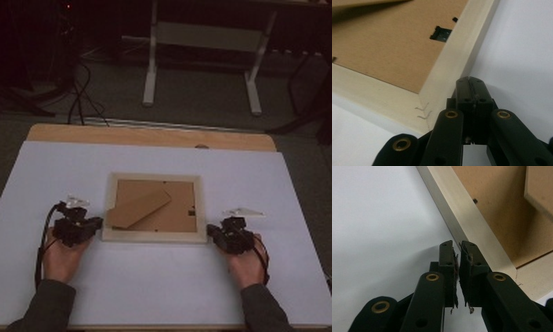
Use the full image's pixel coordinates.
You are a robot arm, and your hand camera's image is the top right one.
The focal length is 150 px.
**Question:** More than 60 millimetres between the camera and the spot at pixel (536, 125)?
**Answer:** yes

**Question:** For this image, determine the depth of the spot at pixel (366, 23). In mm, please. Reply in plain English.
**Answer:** That's 194 millimetres.

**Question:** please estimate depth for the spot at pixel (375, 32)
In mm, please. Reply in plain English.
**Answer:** Around 187 millimetres.

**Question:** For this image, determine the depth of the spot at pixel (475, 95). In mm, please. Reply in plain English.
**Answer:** I'd say 79 millimetres.

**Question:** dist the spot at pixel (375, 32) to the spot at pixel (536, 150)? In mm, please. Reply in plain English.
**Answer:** Approximately 195 millimetres.

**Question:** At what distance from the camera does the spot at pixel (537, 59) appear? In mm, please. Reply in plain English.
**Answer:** Estimated at 120 millimetres.

